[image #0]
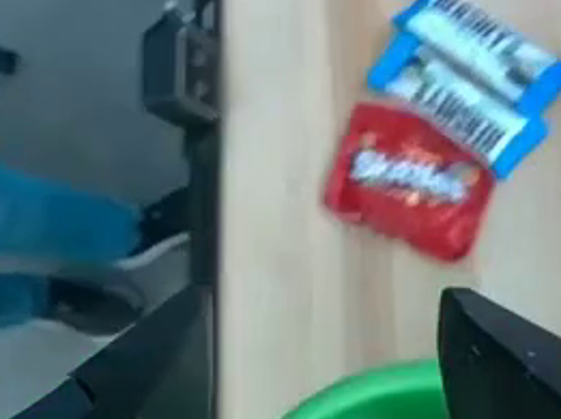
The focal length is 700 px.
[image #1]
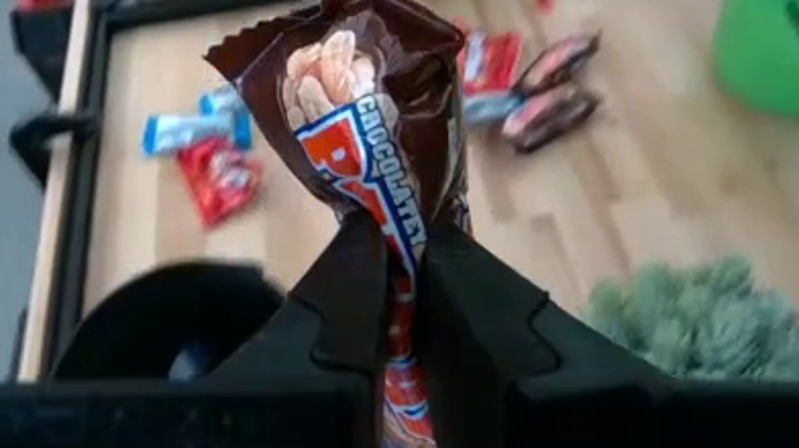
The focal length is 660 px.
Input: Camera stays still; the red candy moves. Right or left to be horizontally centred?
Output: right
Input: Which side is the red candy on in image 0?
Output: right
